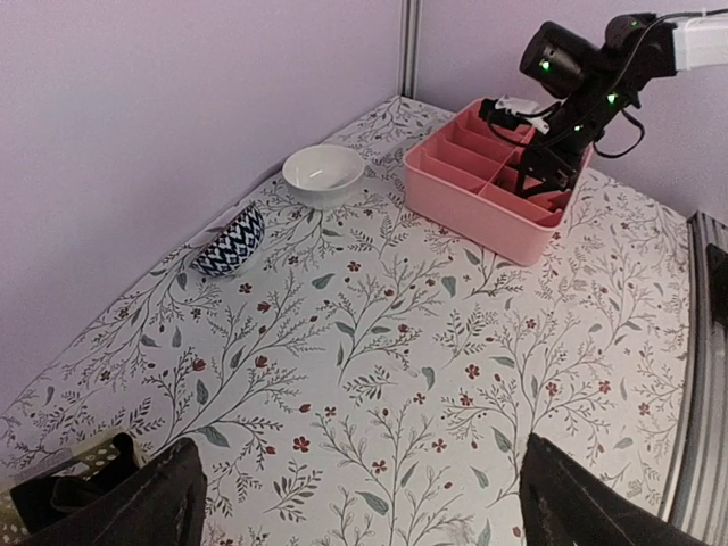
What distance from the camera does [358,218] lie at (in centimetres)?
56.2

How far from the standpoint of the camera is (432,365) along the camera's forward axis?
41.0 cm

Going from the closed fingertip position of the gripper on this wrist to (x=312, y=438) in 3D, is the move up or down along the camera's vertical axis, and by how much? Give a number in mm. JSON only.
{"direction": "down", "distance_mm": 117}

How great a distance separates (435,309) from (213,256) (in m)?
0.267

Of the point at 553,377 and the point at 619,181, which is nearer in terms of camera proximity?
the point at 553,377

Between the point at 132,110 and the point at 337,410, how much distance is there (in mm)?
407

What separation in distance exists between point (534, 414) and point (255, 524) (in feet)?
0.993

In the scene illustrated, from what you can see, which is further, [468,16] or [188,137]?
[468,16]

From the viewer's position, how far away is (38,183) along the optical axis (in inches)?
12.09

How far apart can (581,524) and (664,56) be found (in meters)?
0.417

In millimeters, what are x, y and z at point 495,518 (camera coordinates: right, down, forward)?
(127, 237, 299)

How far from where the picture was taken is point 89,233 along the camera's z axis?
1.280ft

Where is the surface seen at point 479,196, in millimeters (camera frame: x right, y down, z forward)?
(164, -99, 515)

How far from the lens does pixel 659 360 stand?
1.304 feet

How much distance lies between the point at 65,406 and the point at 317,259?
1.256ft

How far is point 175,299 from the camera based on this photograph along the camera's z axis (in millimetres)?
464

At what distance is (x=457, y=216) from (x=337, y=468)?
0.356m

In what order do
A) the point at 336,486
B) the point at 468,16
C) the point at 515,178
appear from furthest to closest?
1. the point at 468,16
2. the point at 515,178
3. the point at 336,486

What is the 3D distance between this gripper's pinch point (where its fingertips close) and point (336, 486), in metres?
0.279

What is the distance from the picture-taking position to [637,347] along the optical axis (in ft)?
1.355

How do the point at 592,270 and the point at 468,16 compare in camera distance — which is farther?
the point at 468,16

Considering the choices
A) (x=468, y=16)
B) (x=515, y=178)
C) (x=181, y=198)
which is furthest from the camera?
(x=468, y=16)

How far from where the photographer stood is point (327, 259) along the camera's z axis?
1.672ft

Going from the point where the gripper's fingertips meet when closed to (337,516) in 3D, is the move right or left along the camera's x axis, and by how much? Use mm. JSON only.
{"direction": "left", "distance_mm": 22}

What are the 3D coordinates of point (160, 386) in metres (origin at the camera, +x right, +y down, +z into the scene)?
(-0.226, 0.134, 0.385)

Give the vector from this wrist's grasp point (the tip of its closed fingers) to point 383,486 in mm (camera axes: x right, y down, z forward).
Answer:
(21, 154, 231)

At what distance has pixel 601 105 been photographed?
335 millimetres
